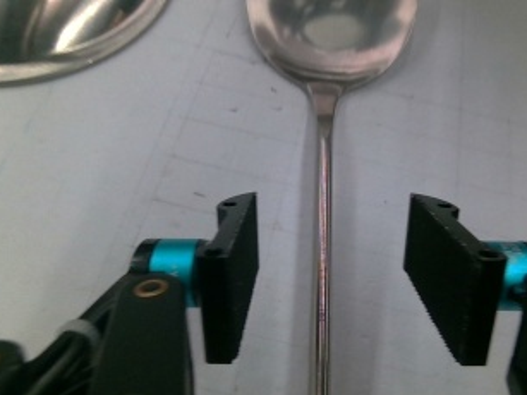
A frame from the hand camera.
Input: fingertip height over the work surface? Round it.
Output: About 3 centimeters.
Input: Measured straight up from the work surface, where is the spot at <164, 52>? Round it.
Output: About 0 centimeters.
